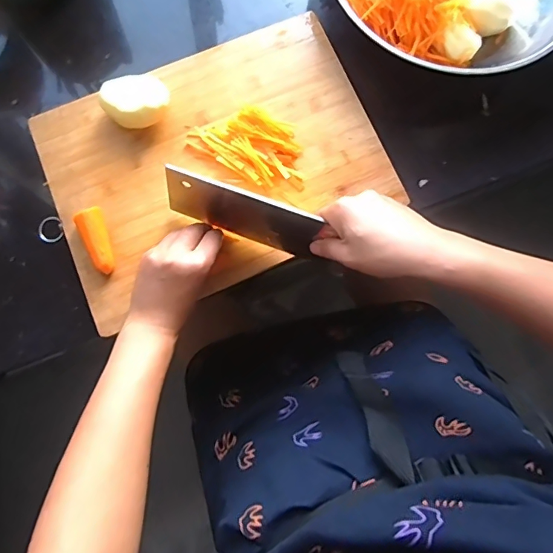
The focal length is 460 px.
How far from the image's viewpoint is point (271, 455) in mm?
462

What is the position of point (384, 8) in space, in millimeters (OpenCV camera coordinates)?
(126, -315, 508)

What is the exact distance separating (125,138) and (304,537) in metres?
0.42

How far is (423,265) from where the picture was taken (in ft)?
1.20

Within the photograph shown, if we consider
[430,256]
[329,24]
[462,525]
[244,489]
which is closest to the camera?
[462,525]

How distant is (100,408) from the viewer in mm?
375

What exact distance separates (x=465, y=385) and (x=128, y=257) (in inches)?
15.27

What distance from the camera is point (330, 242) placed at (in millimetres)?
434

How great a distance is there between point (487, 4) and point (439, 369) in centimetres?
43.4

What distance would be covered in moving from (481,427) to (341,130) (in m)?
0.33

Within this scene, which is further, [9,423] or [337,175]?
[9,423]

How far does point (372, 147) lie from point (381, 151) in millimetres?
11

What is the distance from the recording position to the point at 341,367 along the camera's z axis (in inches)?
22.30

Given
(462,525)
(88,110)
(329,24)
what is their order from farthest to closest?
(329,24) > (88,110) > (462,525)

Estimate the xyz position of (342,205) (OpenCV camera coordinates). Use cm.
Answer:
(5.8, -6.5, 40.6)

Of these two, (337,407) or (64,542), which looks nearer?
(64,542)

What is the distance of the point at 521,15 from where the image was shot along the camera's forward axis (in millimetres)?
583

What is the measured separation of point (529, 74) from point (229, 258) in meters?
0.45

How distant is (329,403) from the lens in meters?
0.49

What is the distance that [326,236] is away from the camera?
44.2cm

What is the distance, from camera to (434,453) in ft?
1.33

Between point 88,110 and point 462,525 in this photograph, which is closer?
point 462,525

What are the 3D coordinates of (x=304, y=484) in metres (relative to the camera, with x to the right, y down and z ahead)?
(0.022, 0.169, 0.413)
